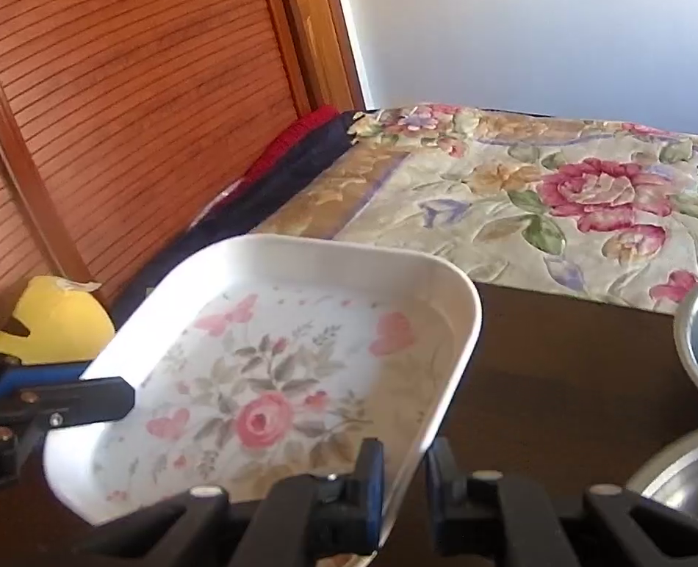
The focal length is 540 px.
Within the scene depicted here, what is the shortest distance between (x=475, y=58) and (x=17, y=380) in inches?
82.09

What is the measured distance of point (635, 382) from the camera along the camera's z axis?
0.276m

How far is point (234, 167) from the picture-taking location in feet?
3.803

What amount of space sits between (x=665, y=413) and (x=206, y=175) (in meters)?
1.012

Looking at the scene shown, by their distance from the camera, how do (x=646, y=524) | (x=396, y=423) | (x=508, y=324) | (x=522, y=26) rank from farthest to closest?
(x=522, y=26)
(x=508, y=324)
(x=396, y=423)
(x=646, y=524)

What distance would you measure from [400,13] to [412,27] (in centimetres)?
7.6

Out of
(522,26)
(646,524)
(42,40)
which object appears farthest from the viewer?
(522,26)

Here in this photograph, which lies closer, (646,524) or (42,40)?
(646,524)

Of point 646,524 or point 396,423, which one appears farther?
point 396,423

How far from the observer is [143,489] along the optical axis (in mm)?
168

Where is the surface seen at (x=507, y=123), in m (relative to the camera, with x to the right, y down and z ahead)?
(0.385, -0.403, 1.275)

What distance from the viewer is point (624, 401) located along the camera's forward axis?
268mm

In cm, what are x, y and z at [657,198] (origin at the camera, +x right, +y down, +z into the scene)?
(56.5, -16.7, 88.1)

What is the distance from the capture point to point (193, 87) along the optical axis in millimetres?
1025

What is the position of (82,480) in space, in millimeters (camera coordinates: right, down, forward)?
(-98, 68, 170)

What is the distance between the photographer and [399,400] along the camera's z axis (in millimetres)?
168

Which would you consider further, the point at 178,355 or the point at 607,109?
the point at 607,109

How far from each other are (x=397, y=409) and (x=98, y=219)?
0.889 m

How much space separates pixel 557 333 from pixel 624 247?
57.3cm

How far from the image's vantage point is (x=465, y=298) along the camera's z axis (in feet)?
0.586

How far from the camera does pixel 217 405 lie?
0.611ft

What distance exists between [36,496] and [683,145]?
1.258 meters

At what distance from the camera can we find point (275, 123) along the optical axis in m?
1.239
